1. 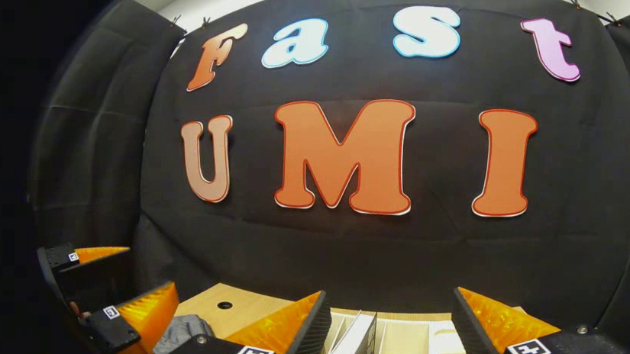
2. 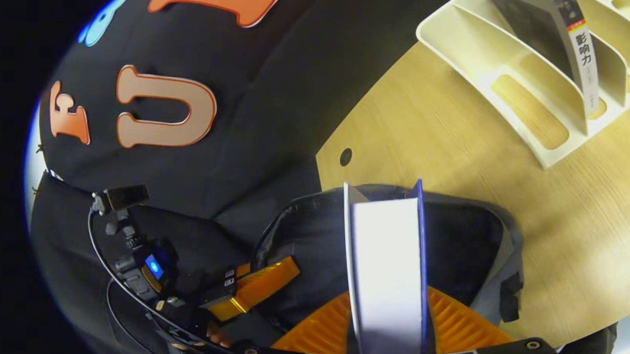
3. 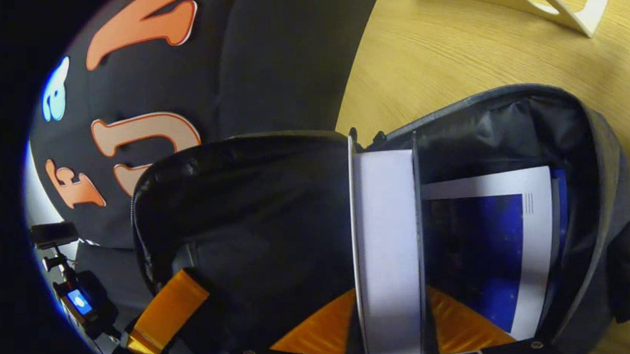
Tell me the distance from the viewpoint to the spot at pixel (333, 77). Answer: Estimated at 21.3 inches.
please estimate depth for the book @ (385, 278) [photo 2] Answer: Approximately 3.9 inches.
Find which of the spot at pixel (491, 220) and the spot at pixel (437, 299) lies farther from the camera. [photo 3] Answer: Probably the spot at pixel (491, 220).
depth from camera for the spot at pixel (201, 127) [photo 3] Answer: About 21.1 inches from the camera.
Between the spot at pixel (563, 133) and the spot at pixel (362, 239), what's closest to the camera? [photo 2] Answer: The spot at pixel (362, 239).
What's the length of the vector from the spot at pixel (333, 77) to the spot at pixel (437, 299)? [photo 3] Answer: They're about 21.9 inches apart.
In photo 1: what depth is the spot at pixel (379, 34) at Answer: Depth: 22.1 inches.
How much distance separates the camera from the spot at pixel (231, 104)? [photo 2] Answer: Its depth is about 23.4 inches.
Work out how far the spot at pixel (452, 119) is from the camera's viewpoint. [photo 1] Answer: Looks like 19.7 inches.
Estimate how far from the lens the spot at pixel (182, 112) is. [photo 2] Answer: It's about 22.2 inches away.
